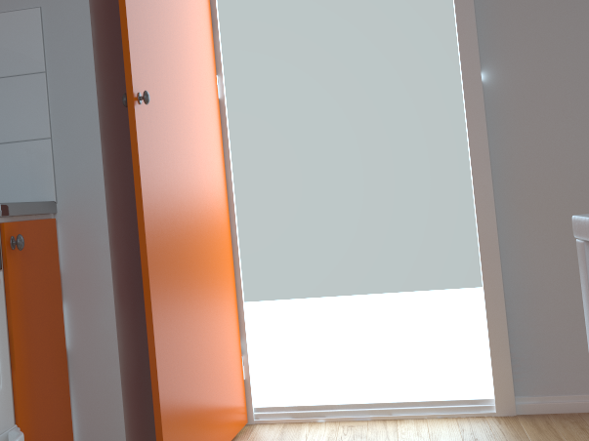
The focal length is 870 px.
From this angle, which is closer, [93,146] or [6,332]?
[6,332]

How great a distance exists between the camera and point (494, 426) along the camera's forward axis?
3.01 metres

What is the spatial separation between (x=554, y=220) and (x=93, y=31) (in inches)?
67.9

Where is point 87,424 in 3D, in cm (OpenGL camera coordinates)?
(-57, -56, -237)

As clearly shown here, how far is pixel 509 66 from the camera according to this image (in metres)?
3.12

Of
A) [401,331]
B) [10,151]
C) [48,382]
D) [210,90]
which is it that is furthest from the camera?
[401,331]

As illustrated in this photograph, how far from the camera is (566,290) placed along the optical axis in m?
3.13

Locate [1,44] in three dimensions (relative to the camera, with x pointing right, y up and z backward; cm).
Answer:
(-83, 50, -235)

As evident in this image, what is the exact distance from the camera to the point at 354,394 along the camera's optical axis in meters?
8.40

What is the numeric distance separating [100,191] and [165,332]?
1.42 ft

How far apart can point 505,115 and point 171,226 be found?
1.30 meters

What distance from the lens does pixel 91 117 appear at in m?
2.34

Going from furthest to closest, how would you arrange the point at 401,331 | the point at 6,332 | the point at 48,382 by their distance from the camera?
the point at 401,331 > the point at 48,382 > the point at 6,332

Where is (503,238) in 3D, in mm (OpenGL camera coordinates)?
(723, -60, -3144)

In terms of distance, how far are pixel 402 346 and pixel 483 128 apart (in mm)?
7879

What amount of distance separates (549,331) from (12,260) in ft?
6.30

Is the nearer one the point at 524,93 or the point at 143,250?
the point at 143,250

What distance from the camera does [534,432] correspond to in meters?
2.91

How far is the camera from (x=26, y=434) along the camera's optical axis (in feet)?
6.76

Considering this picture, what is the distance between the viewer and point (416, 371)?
30.5ft

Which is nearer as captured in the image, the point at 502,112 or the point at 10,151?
the point at 10,151

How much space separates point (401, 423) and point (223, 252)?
2.81 ft

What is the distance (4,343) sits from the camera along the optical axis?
197 cm
